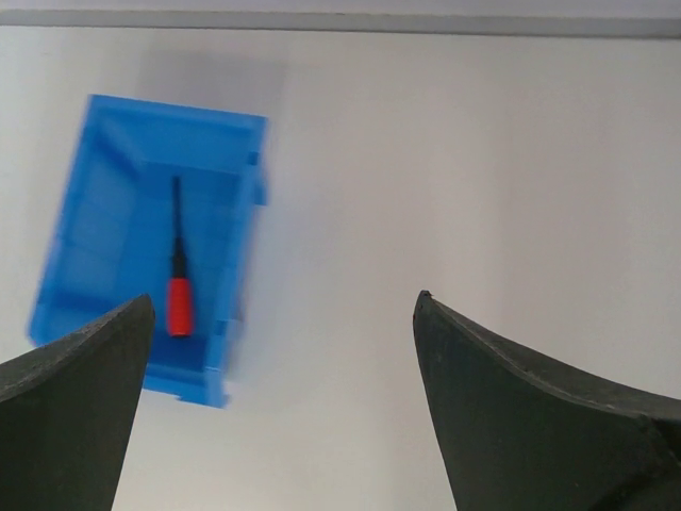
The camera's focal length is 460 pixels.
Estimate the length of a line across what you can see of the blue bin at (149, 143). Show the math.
Actual span ≈ 15.3 cm
Edge pixels: (57, 224), (245, 263)
Span in pixels = √((245 - 57)² + (263 - 224)²) = 192 px
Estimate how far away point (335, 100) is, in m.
0.491
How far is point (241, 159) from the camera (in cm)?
43.8
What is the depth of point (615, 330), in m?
0.436
